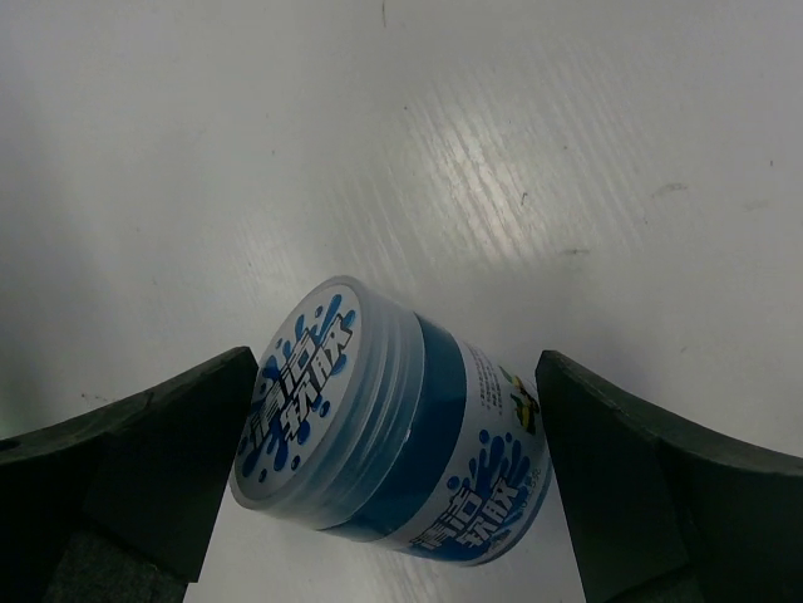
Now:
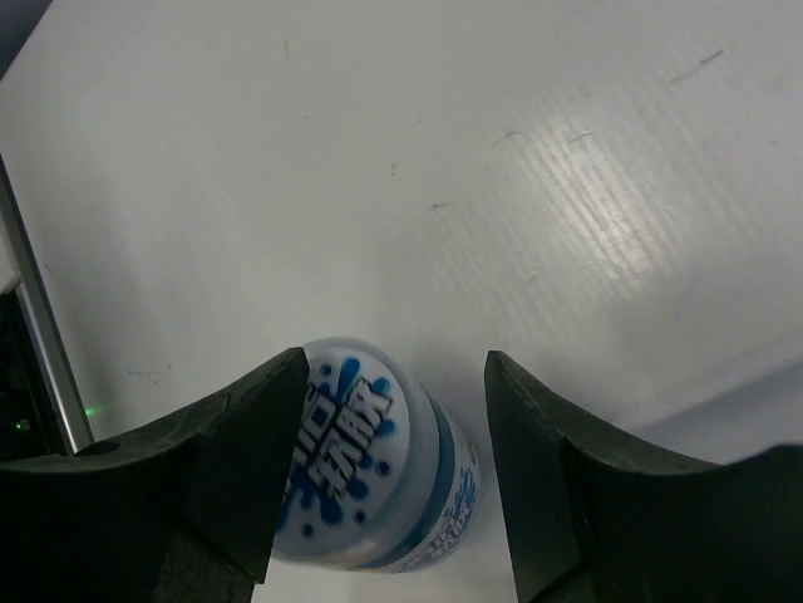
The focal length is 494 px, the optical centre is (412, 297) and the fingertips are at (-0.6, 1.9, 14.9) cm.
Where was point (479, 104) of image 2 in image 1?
[640, 145]
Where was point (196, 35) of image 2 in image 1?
out of view
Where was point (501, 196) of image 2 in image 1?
[659, 250]
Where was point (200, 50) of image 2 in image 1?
out of view
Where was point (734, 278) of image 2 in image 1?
out of view
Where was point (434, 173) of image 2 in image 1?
[576, 213]
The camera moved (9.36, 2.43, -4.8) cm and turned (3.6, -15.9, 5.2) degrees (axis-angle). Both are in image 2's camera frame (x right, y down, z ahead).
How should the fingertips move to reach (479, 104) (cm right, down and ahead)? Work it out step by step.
Same point in image 1: (640, 145)
Lens distortion: small
With the camera's turn undone = (640, 145) rotated by (-3.6, 15.9, -5.2) degrees = (811, 123)
Shift in x = 811 - 479 = 332 px
Pixels from centre = 811 - 412 = 399 px
Depth = (focal length * move right - pixels from centre * move ahead) / shift = (494 * 9.36 - 399 * (-4.8)) / 332 = (4623.84 - (-1915.2)) / 332 = 6539.04 / 332 = 19.7 cm
Right of the camera = (x - centre x) * depth / focal length = (479 - 412) * 19.7 / 494 = 2.7 cm
Down from the camera = (y - centre y) * depth / focal length = (104 - 297) * 19.7 / 494 = -7.7 cm
From the fingertips = (right, down, depth) - fingertips = (2.7, -7.7, 19.7) - (-0.6, 1.9, 14.9) = (3.3, -9.6, 4.8) cm
If I closed now, would that point be between the fingertips? no
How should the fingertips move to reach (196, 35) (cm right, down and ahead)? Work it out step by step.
Same point in image 1: out of view, so can't triangulate
Depth by eye ~ 26.7 cm
Right of the camera ~ -11.9 cm
Down from the camera ~ -14.4 cm
From the fingertips = (right, down, depth) - fingertips = (-11.9, -14.4, 26.7) - (-0.6, 1.9, 14.9) = (-11.3, -16.3, 11.8) cm
If I closed now, would that point be between the fingertips? no
